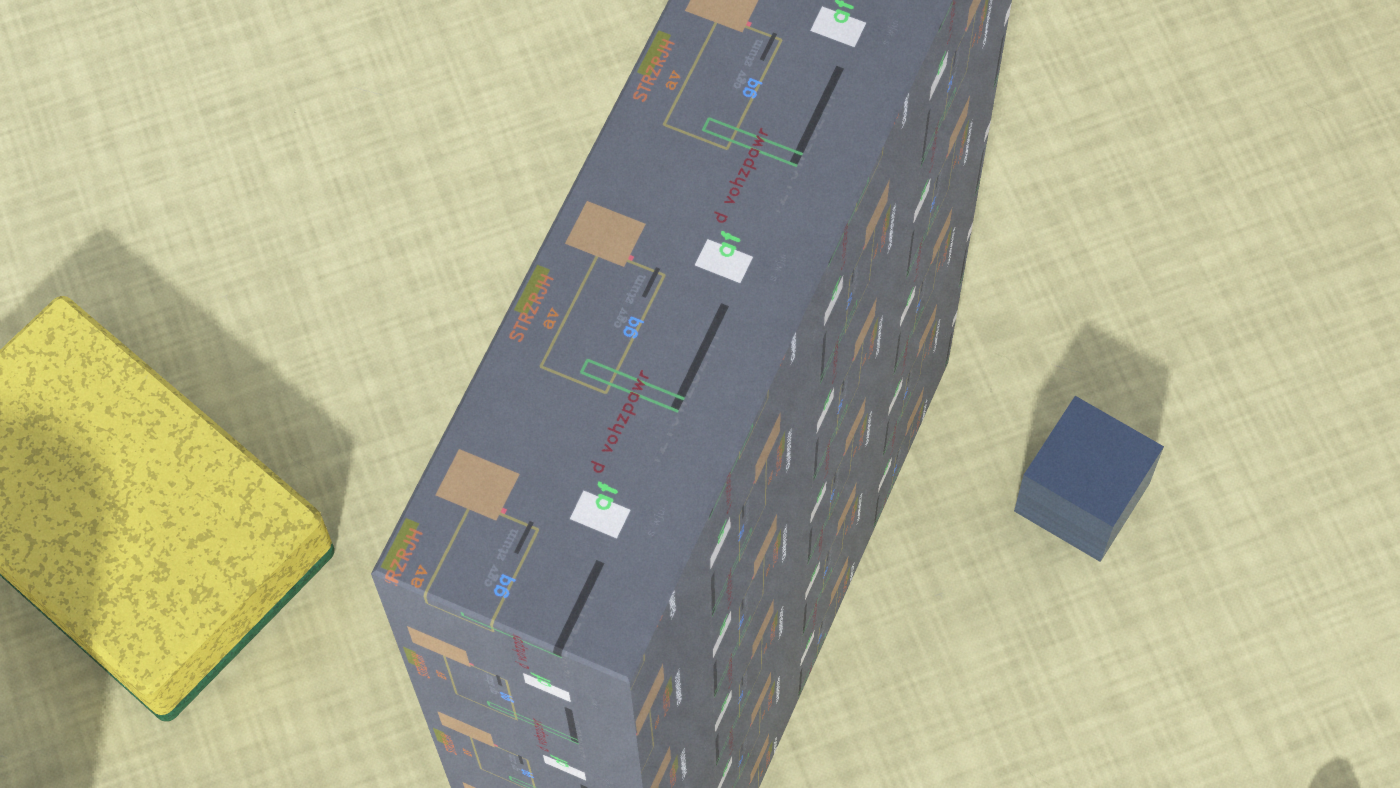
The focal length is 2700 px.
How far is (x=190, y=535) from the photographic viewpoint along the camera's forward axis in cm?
78.3

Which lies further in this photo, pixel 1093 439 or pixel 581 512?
pixel 1093 439

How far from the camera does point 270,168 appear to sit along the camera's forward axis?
865mm

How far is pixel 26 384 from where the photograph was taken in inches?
31.61

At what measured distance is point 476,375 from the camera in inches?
20.28

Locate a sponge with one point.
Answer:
(139, 513)

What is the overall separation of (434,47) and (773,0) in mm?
352

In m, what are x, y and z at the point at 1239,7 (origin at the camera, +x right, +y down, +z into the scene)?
(0.177, -0.127, 0.884)

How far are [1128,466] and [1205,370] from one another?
6.1 centimetres

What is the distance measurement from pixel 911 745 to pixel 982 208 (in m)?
0.178

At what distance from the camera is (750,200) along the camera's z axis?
0.529m

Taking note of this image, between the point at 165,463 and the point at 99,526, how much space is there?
2.6 cm

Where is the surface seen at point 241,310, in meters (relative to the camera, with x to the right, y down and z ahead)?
(-0.144, -0.026, 0.845)

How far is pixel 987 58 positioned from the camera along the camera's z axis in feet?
2.093

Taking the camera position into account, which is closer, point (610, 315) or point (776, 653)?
point (610, 315)

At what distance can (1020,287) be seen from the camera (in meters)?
0.845

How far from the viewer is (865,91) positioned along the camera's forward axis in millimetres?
538

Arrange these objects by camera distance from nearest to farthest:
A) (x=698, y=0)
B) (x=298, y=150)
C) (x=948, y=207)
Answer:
(x=698, y=0)
(x=948, y=207)
(x=298, y=150)
